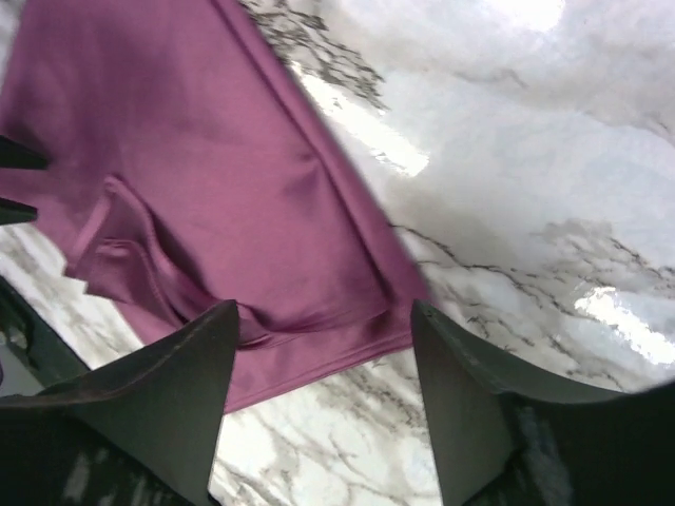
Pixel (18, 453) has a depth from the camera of 5.1cm.
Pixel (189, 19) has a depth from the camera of 18.1cm.
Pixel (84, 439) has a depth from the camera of 5.9cm.
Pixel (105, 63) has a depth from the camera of 21.8cm.
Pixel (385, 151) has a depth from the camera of 16.0cm.
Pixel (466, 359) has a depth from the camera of 9.0cm.
